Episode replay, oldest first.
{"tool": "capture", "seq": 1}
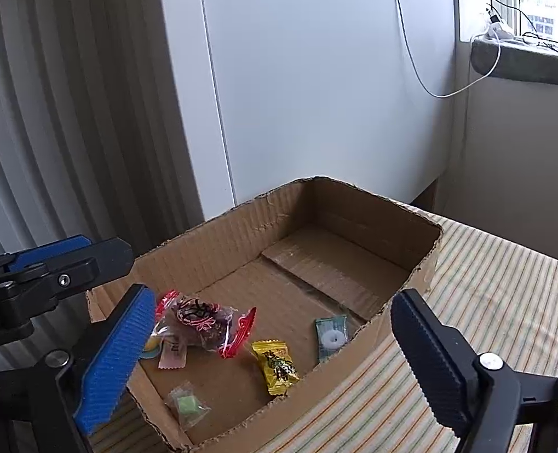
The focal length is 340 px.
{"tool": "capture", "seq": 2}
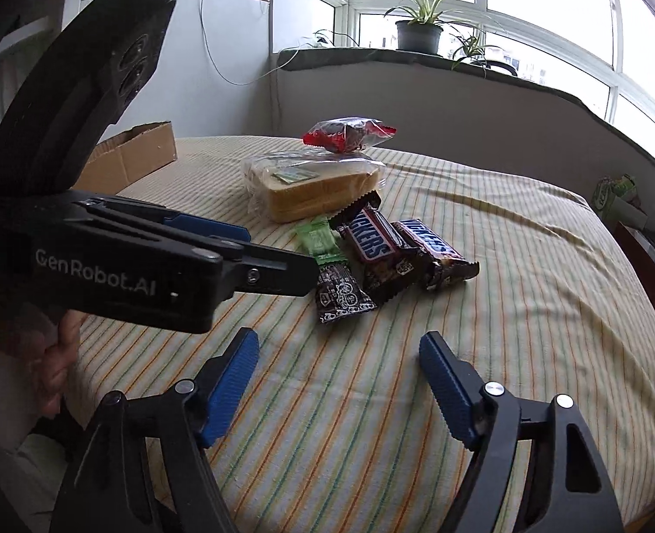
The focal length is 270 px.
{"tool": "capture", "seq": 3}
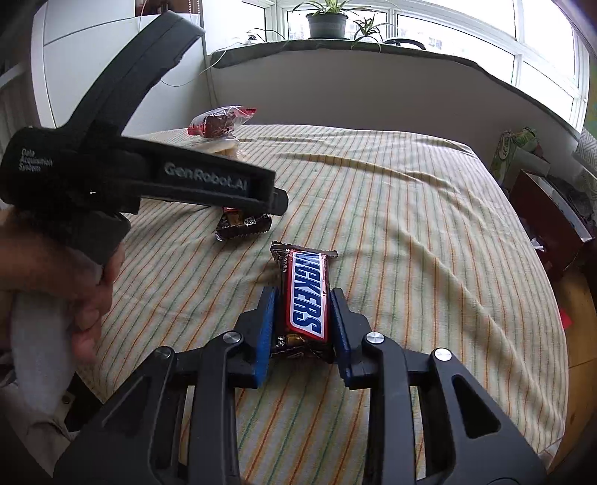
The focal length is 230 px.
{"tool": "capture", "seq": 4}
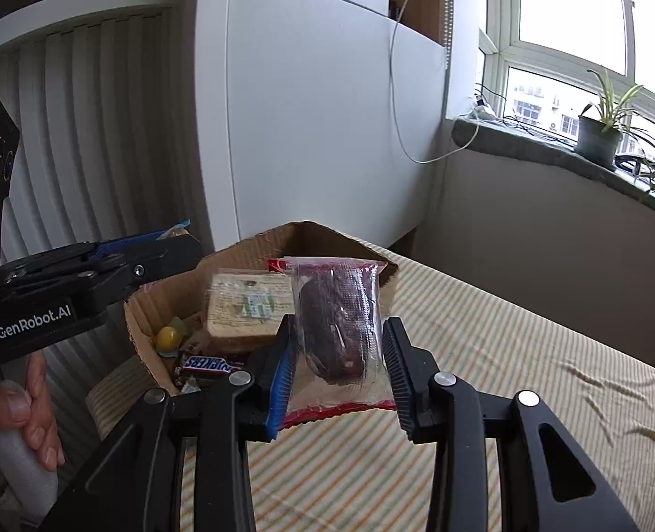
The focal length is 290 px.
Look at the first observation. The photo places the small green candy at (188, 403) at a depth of 0.201 metres.
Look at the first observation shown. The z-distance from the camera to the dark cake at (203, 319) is 0.243 metres.
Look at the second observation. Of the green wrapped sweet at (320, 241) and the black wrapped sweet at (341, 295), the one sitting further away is the green wrapped sweet.
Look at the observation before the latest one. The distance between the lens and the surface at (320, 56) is 0.560 metres.
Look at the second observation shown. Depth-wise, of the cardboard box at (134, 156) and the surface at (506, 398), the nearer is the surface at (506, 398).
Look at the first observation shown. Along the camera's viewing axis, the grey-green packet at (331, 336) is 0.253 metres out.
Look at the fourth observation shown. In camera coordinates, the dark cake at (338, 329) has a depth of 0.097 metres.
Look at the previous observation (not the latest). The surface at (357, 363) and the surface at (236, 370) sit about 0.041 metres from each other.
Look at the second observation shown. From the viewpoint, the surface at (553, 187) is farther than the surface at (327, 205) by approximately 0.068 metres.
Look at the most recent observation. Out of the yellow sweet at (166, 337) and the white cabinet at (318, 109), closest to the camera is the yellow sweet.
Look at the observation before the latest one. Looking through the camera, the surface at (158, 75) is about 0.066 metres away.
